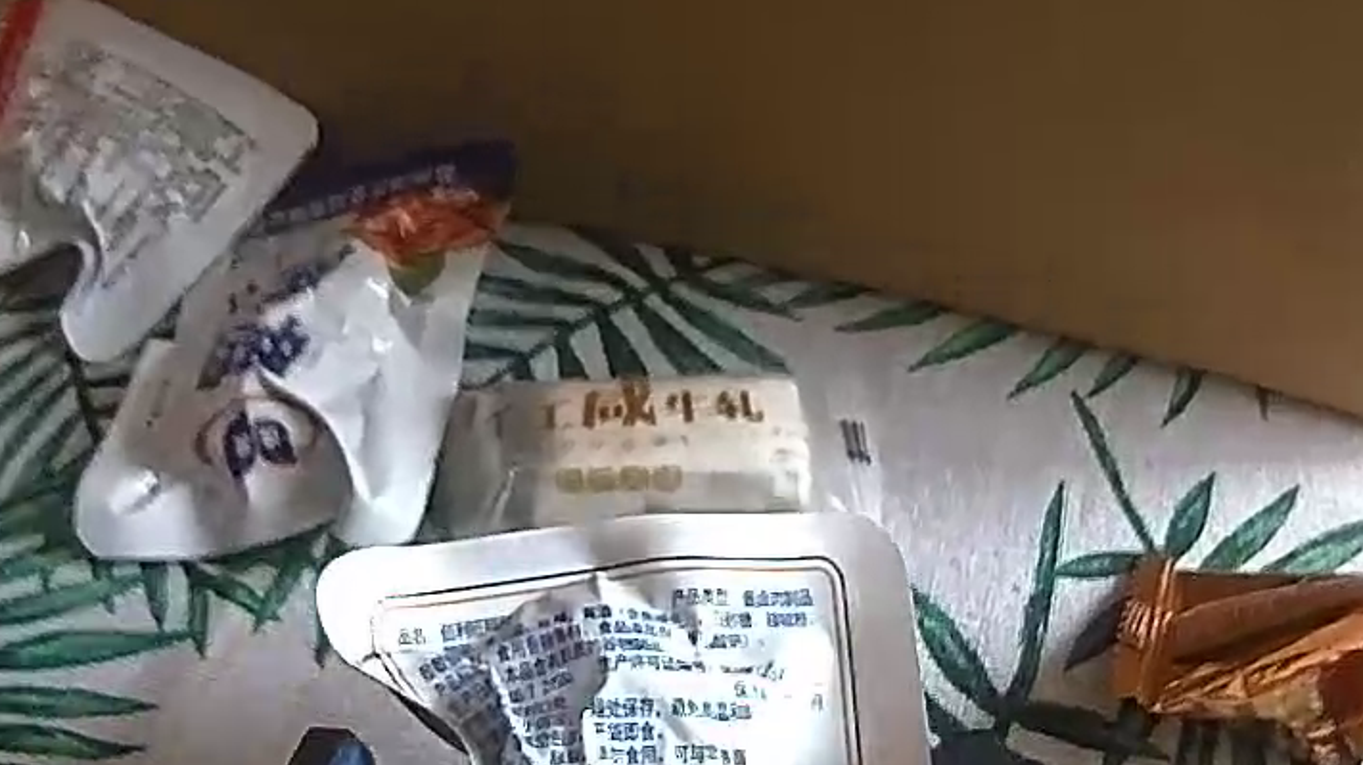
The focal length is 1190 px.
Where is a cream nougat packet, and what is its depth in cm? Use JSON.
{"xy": [641, 445], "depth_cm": 16.1}
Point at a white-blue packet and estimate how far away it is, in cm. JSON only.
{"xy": [277, 407], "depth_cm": 16.3}
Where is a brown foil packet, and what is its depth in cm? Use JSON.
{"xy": [1293, 656], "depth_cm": 12.8}
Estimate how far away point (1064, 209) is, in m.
0.176
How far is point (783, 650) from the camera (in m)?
0.117
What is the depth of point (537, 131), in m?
0.205
